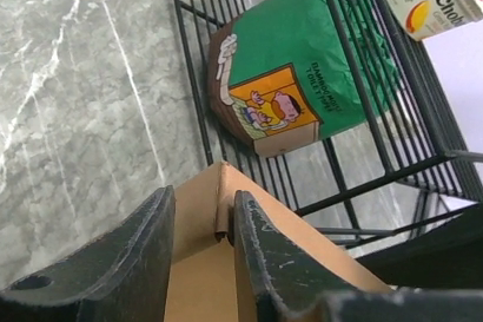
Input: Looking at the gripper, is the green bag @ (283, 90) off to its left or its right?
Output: From what I can see, right.
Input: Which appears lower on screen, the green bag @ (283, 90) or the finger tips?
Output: The finger tips are lower in the image.
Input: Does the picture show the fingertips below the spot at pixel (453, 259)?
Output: No.
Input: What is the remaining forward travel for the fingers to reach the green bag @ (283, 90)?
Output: I'd say 15.5 centimetres.
